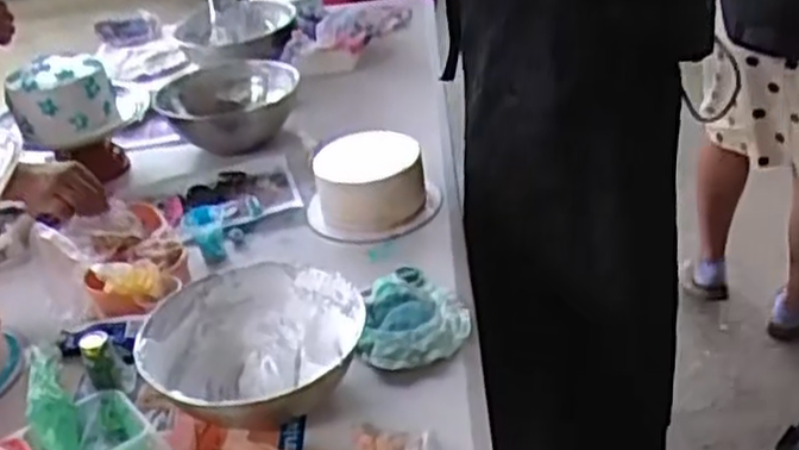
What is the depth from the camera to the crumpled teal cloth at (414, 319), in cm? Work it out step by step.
Edge pixels: (364, 324), (472, 324)
Real span parallel to the image plane ≈ 12.8 cm
Span in pixels = 472 − 364 = 108 px
Focal length ≈ 910 px
Depth = focal length × real span ÷ span in pixels = 910 × 12.8 ÷ 108 = 107.9 cm
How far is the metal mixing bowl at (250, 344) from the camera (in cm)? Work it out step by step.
Edge pixels: (133, 346), (358, 344)
Real span parallel to the image plane ≈ 24.3 cm
Span in pixels = √((358 − 133)² + (346 − 344)²) = 225 px
Depth = focal length × real span ÷ span in pixels = 910 × 24.3 ÷ 225 = 98.3 cm
